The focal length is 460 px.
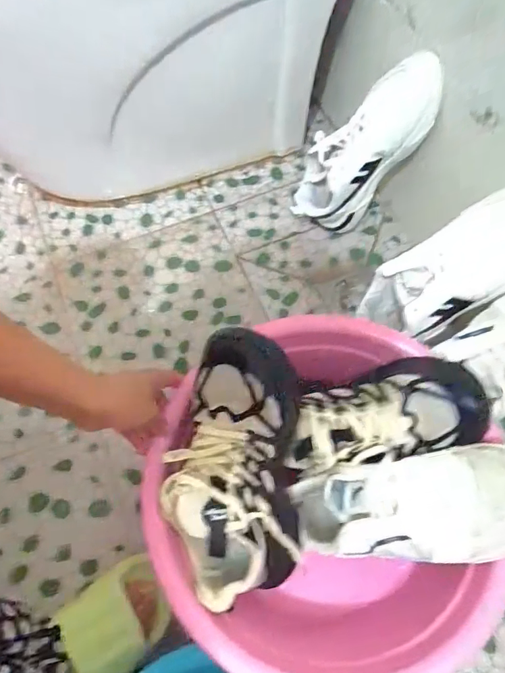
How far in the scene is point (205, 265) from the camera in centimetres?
80.6

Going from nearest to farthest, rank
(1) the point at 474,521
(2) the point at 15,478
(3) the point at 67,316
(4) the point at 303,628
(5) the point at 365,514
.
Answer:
1. (1) the point at 474,521
2. (5) the point at 365,514
3. (4) the point at 303,628
4. (2) the point at 15,478
5. (3) the point at 67,316

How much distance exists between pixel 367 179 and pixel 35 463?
644 millimetres

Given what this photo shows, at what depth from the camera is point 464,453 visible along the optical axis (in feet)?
1.547

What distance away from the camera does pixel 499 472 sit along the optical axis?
0.428 m

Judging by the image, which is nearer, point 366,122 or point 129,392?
point 129,392

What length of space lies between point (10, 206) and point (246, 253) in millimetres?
456

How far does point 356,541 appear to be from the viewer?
474 mm

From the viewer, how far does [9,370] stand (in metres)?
0.373

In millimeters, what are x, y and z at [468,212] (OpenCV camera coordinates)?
(267, -153, 566)

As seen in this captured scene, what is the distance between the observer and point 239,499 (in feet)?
1.417

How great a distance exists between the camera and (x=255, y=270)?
2.655 ft

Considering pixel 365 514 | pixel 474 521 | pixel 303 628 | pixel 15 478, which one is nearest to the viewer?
pixel 474 521

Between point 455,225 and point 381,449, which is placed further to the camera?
point 455,225

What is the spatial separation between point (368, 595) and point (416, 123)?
2.047 ft

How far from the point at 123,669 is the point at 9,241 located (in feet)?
2.274

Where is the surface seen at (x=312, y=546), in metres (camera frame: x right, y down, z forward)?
(0.068, 0.235, 0.513)

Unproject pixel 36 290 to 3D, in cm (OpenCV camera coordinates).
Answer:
(-36.9, -7.8, 78.7)

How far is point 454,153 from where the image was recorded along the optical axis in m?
0.857

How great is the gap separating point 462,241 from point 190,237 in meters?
0.457

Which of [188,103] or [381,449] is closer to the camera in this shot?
[381,449]

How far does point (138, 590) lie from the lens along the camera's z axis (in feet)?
1.827

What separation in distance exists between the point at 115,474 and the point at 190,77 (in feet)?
1.992
